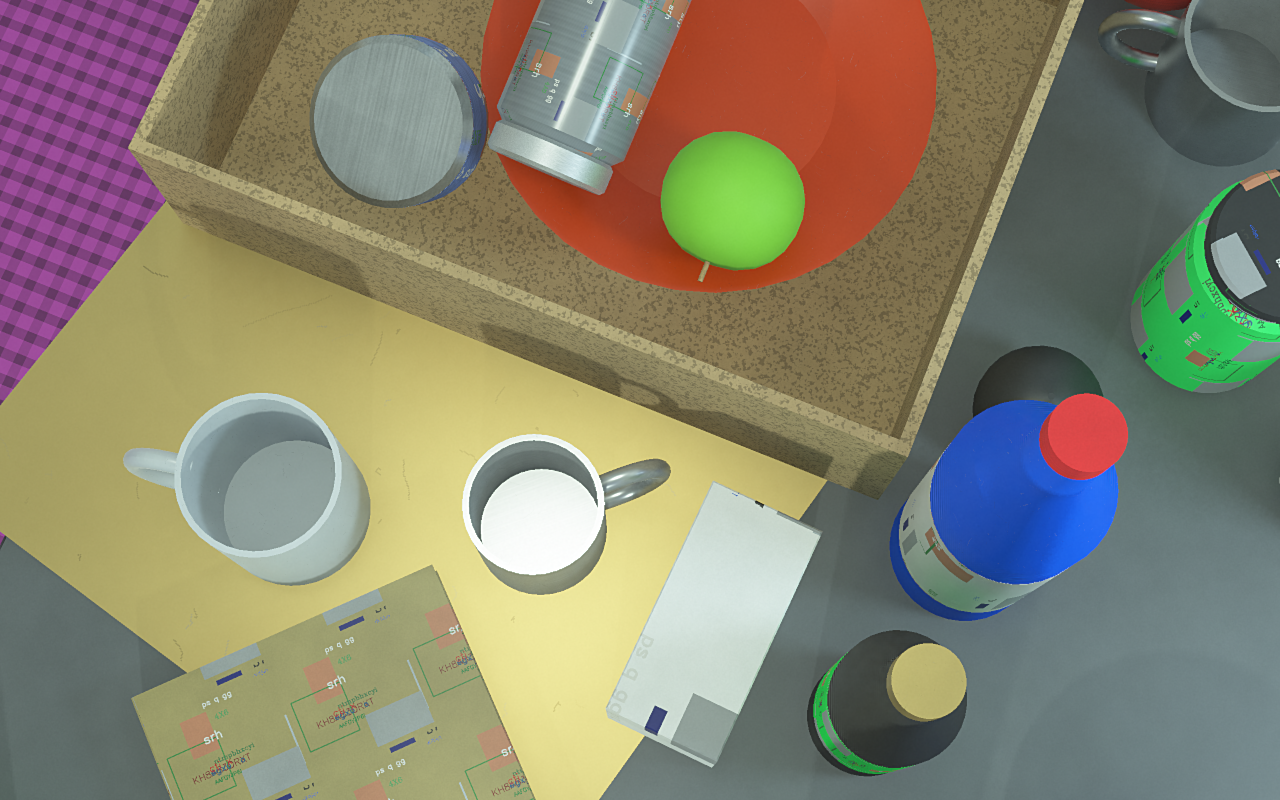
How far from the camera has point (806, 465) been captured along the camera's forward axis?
1.042m

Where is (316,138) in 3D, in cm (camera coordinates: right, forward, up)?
(-16.0, 100.0, 13.0)

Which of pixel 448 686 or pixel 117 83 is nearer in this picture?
pixel 448 686

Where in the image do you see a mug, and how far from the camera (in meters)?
(1226,58), 1.103 meters

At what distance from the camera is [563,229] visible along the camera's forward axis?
1003 mm

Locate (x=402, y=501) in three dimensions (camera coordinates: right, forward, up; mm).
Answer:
(-124, 1053, -53)

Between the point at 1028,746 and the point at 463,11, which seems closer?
the point at 1028,746

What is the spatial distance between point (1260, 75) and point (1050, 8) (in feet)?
0.392

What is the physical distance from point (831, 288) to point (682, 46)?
15.1cm

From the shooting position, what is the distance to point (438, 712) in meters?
1.005

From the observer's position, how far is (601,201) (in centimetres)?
101.6

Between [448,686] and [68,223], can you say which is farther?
[68,223]

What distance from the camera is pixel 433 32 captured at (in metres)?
1.106

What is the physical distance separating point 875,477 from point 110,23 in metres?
1.352

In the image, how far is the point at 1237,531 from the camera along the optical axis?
1051 mm

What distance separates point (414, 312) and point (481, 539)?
12.7 cm

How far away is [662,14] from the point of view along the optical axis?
3.135ft

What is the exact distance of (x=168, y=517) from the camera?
1051 mm
